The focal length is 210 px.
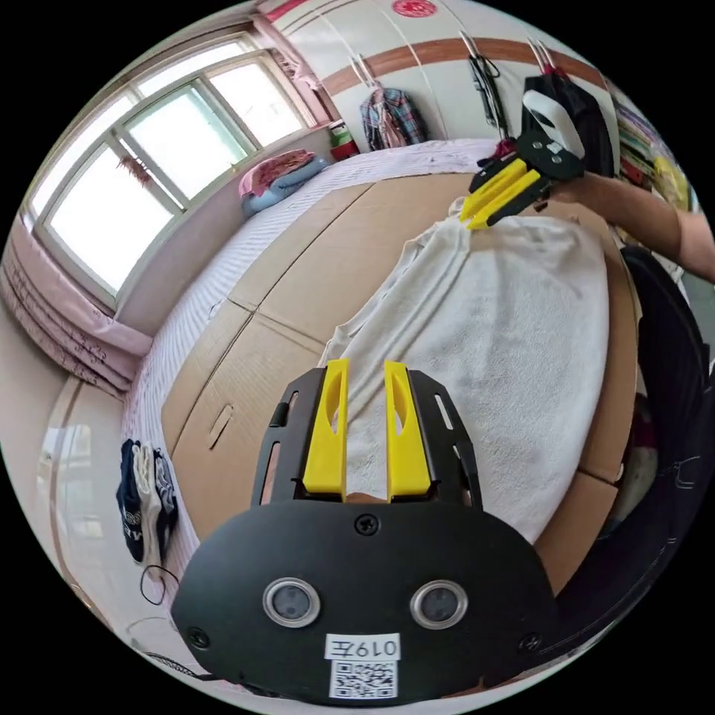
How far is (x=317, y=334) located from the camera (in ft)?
1.817

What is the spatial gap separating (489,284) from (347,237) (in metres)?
0.585

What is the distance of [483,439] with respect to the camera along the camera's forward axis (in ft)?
0.937

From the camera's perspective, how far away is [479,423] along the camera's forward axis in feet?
0.984

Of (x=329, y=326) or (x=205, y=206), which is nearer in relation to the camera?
(x=329, y=326)

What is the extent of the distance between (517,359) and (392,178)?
48.59 inches

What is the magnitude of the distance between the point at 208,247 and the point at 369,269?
2711 millimetres

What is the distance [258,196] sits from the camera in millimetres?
1759

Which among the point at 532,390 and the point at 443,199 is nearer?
the point at 532,390

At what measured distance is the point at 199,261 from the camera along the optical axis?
199.5cm

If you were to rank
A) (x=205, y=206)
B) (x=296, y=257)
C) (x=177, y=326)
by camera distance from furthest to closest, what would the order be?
1. (x=205, y=206)
2. (x=177, y=326)
3. (x=296, y=257)

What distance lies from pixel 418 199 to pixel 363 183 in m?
0.637

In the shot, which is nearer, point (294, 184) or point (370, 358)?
point (370, 358)

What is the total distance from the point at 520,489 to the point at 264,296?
978mm

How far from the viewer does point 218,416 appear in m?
0.589

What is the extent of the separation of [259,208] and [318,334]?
8.300 feet

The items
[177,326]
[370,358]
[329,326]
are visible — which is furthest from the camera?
[177,326]

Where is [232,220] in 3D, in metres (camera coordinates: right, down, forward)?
(-1.694, -1.867, 2.080)

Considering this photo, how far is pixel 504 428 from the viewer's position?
280 millimetres

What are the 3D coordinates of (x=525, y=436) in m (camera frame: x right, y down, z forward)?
(0.264, 0.120, 0.259)

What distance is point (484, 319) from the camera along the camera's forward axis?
14.59 inches

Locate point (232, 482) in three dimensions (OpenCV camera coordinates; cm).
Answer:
(-35.2, 32.9, 45.1)

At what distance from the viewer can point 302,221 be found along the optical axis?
1.057 meters
